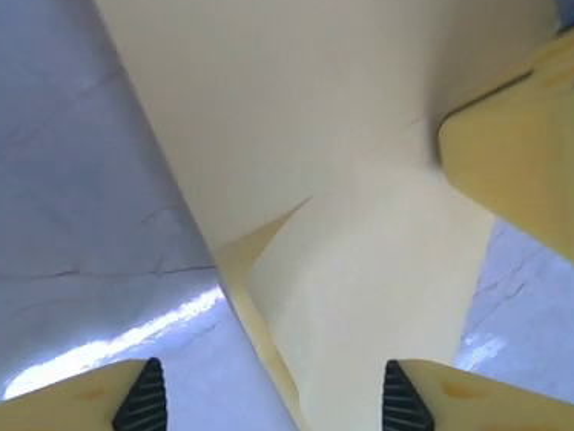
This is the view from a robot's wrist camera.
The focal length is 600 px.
With respect to the fingers, the paper seen at [353, 299] is located on the right.
Measured from the camera, the paper seen at [353, 299] is 132mm away.
